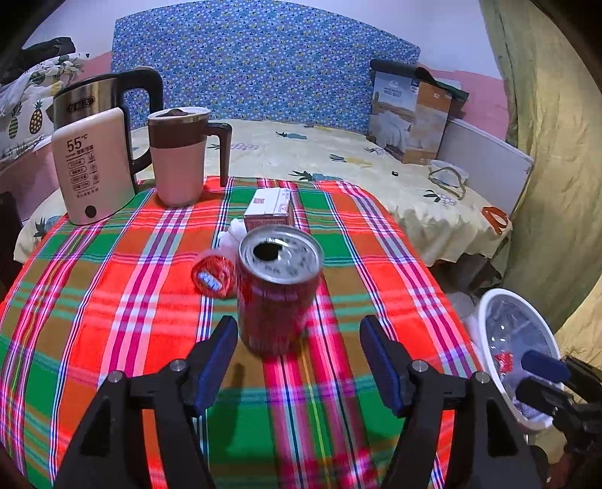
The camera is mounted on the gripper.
Between the opened red soda can at <277, 289> and the crumpled red wrapper at <211, 276>, how far is it in centimetres? Return JSON.

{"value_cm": 9.8}

Distance of pixel <404, 270> from the lens in centimetres? Return JSON.

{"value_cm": 26.7}

Does the bin at <482, 327> lie farther from the camera than the opened red soda can at <277, 289>? Return JSON.

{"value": true}

From the camera's point of view, is the red-and-white carton at <270, 209> more than 7 centimeters away? Return JSON.

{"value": true}

What's the distance from my viewpoint to pixel <432, 319> in centimetres? Return JSON.

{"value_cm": 21.2}

Looking from the camera, how much further away is pixel <344, 119> than the bed at <376, 165> in centimetres? Return JSON.

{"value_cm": 38.9}

Tell which is farther away: the plaid tablecloth at <112, 285> or pixel <304, 79>. Return JSON.

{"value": "pixel <304, 79>"}

Tell me which of the crumpled red wrapper at <211, 276> and pixel <312, 207> sits nearer to the lens. Return JSON.

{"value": "crumpled red wrapper at <211, 276>"}

